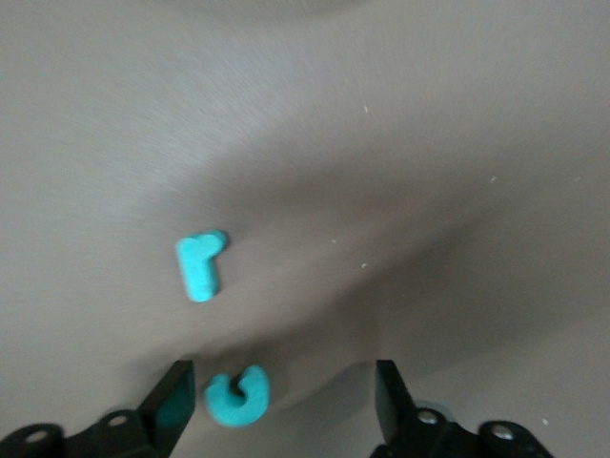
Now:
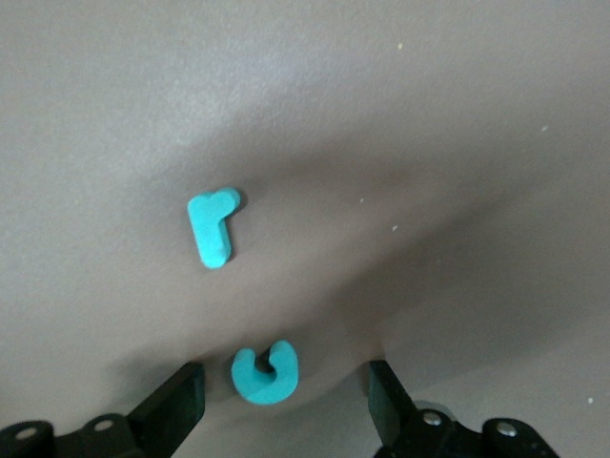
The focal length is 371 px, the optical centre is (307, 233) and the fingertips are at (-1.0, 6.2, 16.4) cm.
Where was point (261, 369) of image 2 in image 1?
[234, 392]
